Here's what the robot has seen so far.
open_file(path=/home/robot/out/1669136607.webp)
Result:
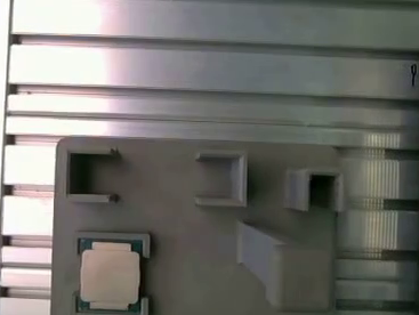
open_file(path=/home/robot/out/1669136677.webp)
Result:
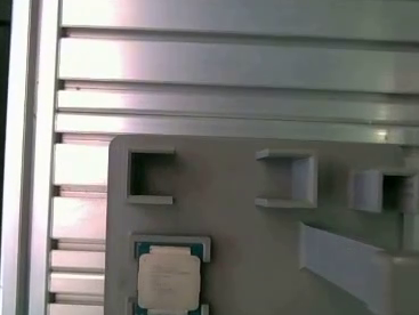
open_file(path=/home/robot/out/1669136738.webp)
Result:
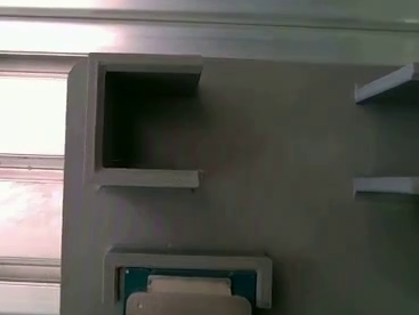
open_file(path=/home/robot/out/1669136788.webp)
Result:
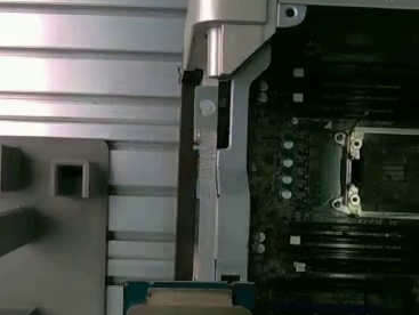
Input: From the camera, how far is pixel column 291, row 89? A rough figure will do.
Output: Approximately 0.38 m.
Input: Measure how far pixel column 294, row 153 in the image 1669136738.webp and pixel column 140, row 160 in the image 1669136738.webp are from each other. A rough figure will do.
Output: It's about 0.06 m.
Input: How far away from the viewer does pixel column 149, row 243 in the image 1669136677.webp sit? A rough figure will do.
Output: Looks like 0.32 m.
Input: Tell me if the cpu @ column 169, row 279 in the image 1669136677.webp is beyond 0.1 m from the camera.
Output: Yep
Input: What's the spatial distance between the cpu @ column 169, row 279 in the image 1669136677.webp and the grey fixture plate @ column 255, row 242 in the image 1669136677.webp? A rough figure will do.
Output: They're about 0.07 m apart.
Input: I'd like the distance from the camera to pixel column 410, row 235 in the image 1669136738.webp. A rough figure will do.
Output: I'd say 0.18 m.
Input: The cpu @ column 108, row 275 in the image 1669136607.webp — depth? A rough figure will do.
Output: I'd estimate 0.32 m.
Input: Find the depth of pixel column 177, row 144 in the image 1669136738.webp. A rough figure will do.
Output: Around 0.17 m.
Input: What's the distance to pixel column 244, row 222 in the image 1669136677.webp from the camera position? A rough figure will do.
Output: Roughly 0.34 m.
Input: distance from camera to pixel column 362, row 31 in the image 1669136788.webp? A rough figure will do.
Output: Its depth is about 0.30 m.
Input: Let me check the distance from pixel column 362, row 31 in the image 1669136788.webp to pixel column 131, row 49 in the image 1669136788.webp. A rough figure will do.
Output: That's roughly 0.19 m.
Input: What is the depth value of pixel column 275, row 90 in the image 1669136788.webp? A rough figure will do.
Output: It's 0.38 m away.
